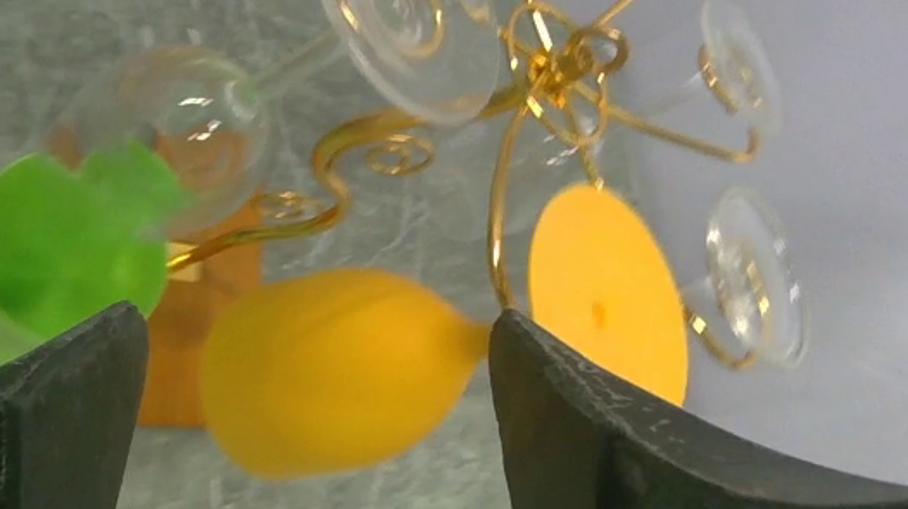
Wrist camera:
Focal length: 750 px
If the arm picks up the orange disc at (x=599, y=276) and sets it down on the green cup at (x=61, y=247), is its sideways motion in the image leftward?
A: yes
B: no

A

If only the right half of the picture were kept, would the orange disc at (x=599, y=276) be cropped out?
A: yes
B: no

B

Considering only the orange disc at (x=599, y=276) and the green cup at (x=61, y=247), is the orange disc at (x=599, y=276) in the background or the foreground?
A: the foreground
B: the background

A

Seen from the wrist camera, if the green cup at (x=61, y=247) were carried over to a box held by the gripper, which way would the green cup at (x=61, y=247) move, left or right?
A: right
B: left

A

